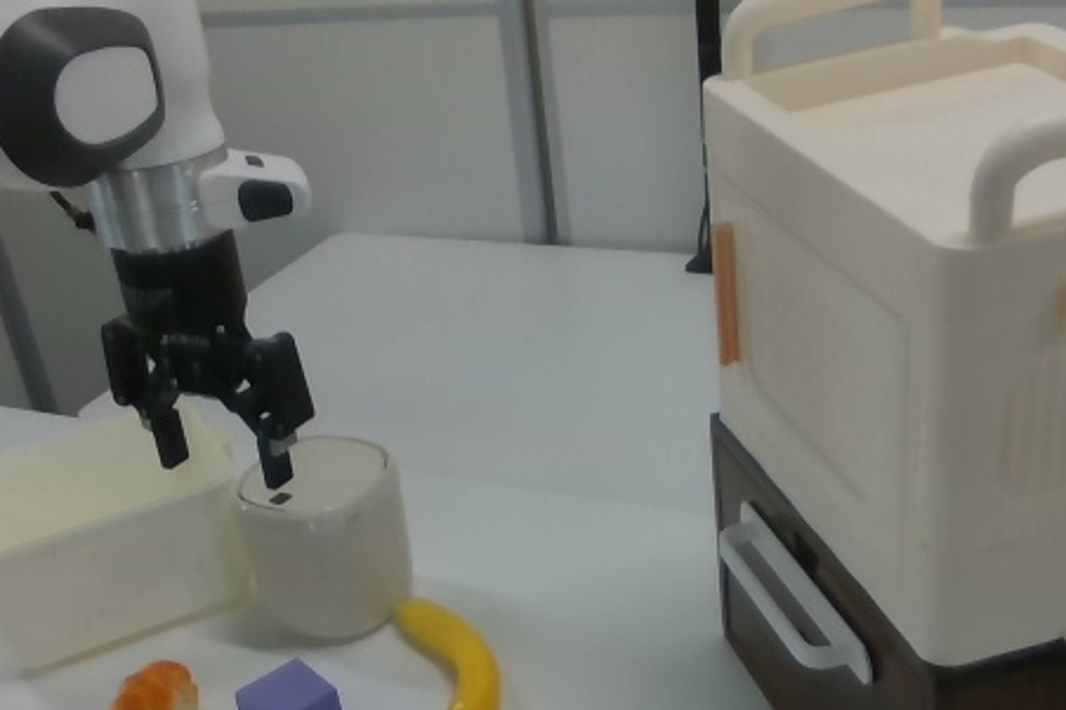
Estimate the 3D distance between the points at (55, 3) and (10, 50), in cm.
4.3
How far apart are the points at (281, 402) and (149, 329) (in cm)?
9.1
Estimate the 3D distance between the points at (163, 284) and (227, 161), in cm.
8.2
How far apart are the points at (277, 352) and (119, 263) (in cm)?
10.8
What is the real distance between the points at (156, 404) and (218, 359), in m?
0.075
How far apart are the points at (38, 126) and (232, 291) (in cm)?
18.1
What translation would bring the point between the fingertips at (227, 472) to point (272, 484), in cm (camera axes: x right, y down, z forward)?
3.6, 1.0, -3.4
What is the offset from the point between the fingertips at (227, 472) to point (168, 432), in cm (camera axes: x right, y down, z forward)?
-4.1, -2.8, 0.7
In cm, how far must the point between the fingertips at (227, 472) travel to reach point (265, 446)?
5.9
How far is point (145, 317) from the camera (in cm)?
87.6
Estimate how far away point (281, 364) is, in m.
0.888
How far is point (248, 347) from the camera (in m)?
0.891
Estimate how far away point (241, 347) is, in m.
0.894
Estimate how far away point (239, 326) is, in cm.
89.6
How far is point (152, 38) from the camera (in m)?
0.790
